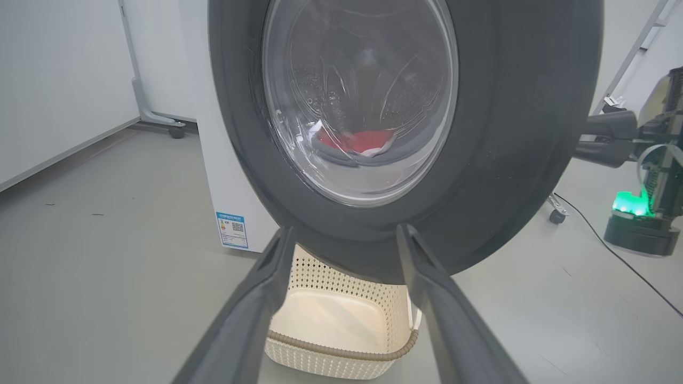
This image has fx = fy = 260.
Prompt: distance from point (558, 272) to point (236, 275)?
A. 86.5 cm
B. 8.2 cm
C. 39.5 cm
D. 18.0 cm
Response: A

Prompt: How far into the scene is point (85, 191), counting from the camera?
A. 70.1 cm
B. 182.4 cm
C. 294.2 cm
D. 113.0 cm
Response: A

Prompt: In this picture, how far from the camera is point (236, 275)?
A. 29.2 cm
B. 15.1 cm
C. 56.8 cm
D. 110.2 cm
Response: C

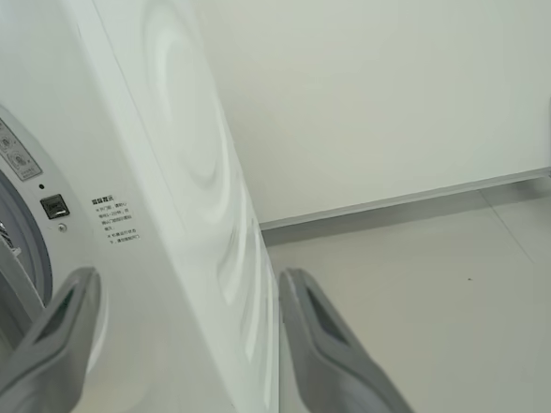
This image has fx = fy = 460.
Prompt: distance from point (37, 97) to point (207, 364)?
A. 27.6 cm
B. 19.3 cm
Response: A

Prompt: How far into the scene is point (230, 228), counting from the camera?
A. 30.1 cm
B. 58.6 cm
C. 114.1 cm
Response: B

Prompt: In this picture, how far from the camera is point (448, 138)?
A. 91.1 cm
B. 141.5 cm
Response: A

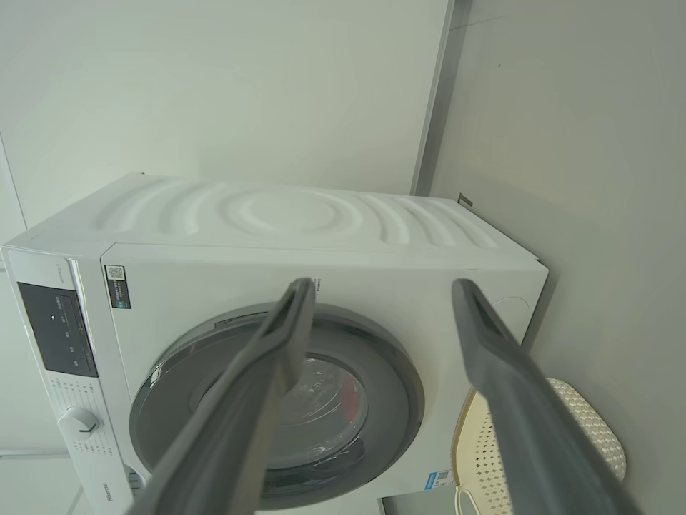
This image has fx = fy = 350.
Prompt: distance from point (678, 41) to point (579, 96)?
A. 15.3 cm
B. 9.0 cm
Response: A

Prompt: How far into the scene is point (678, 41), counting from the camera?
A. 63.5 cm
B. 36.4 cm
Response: B

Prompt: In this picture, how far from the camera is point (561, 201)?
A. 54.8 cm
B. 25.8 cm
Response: A

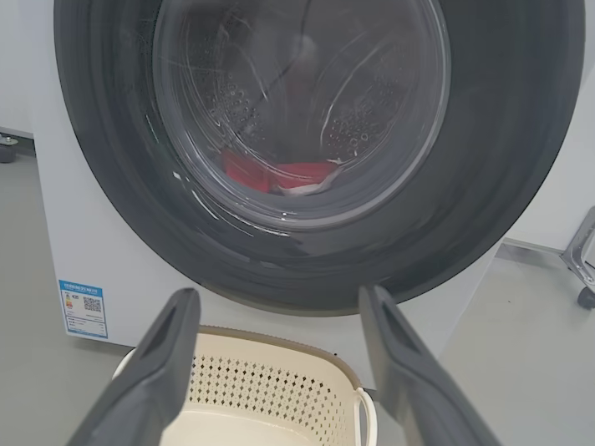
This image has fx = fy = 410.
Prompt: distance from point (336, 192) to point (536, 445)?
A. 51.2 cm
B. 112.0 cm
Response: A

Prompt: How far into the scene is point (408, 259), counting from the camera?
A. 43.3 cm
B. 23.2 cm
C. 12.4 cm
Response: A

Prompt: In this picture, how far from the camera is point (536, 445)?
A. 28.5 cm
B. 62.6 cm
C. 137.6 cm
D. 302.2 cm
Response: B

